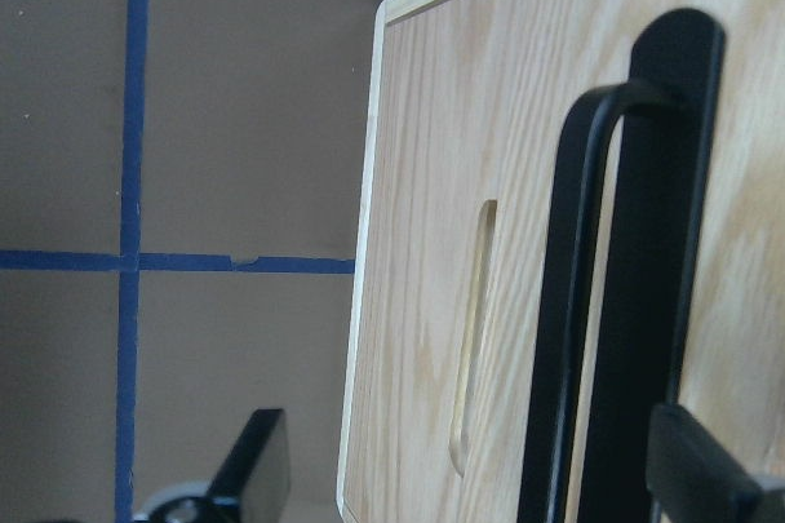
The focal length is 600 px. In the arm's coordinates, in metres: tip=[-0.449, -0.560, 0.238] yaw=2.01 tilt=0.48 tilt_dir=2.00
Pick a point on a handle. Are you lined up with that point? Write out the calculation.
Handle: at (666, 100)
Spot straight below the gripper: (269, 272)
Error right in the picture ≈ 0.055 m
Error up in the picture ≈ 0.084 m
Picture right, in the arm's axes = (cos(yaw), sin(yaw)) = (cos(2.01), sin(2.01)) = (-0.425, 0.905)
Picture up, in the arm's axes = (-sin(yaw), cos(yaw)) = (-0.905, -0.425)
Move = error right · picture right + error up · picture up = 0.055 · (-0.425, 0.905) + 0.084 · (-0.905, -0.425) = (-0.099, 0.014) m
Target = tip + move = (-0.449, -0.560) + (-0.099, 0.014) = (-0.548, -0.546) m
Distance to move = √((-0.099)² + 0.014²) = 0.100 m
Lined up (within 0.02 m)? 0.100 ≥ 0.02, so no
